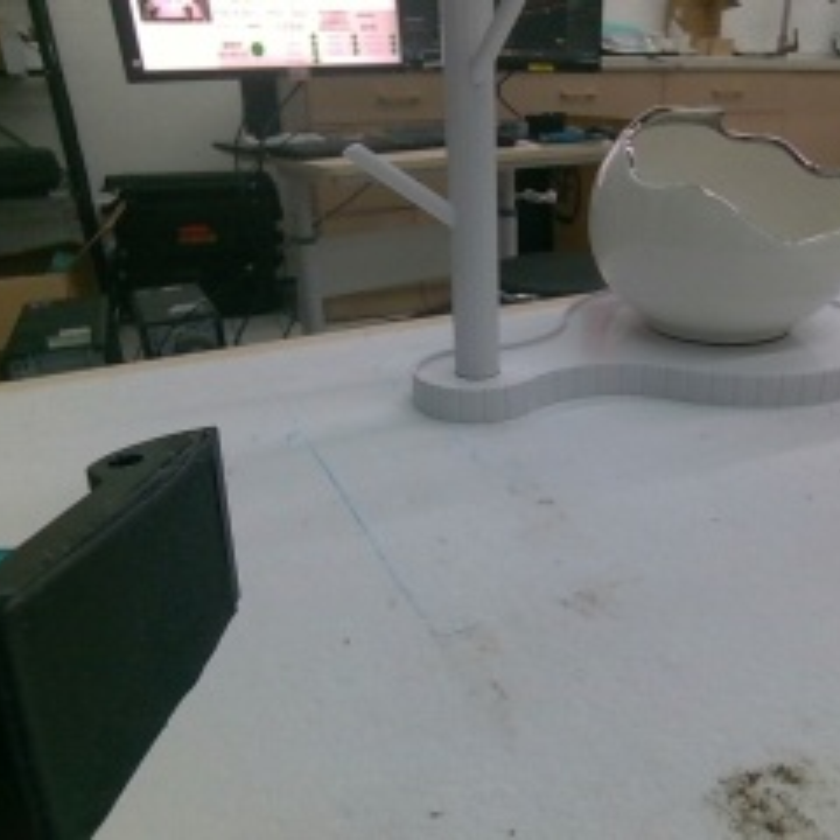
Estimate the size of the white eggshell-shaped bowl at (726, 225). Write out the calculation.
Physical size ≈ 12.4 cm
Edges: (601, 175), (836, 292)
Apparent size = √((836 - 601)² + (292 - 175)²) = 263 px
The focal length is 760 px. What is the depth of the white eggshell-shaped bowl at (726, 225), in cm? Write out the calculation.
Distance from the camera = focal length · physical size / apparent size = 760 · 12.4 / 263 = 35.8 cm
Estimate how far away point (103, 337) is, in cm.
140.8
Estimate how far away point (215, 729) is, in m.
0.175
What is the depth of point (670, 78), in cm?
270.3
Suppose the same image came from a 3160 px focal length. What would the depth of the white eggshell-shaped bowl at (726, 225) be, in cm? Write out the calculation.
Distance from the camera = focal length · physical size / apparent size = 3160 · 12.4 / 263 = 149.0 cm
